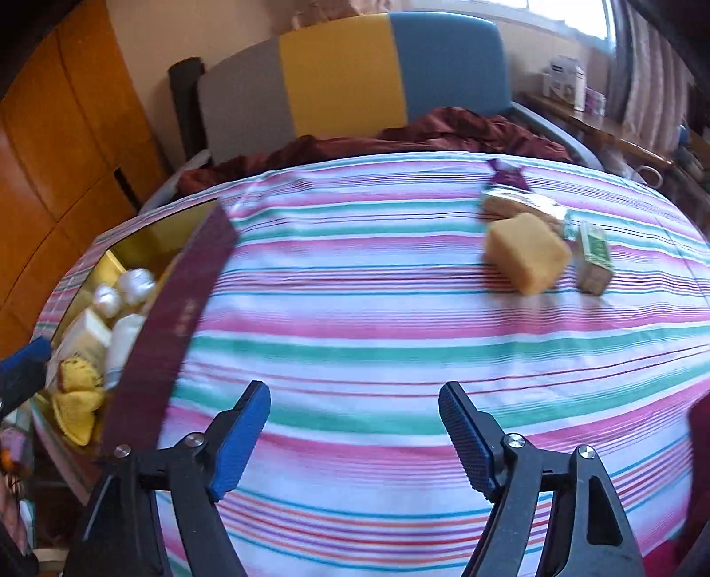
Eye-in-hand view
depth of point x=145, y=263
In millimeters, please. 316 mm
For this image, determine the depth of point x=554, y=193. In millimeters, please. 260 mm
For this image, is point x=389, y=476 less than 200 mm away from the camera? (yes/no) Yes
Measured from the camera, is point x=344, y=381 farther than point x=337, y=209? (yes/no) No
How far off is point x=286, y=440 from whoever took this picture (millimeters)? 141 mm
